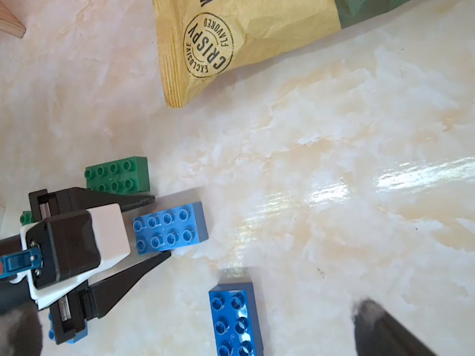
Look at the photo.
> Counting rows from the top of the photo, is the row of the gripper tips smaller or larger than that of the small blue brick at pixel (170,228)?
larger
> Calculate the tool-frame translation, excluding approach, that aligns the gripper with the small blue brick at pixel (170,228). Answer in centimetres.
left by 2.1, down by 9.7
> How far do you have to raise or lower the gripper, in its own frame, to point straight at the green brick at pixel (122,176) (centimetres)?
down by 8.3
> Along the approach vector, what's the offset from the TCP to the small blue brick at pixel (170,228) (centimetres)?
14.9
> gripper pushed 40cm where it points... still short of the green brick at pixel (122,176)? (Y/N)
N
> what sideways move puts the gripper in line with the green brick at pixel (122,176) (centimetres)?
left by 7.1
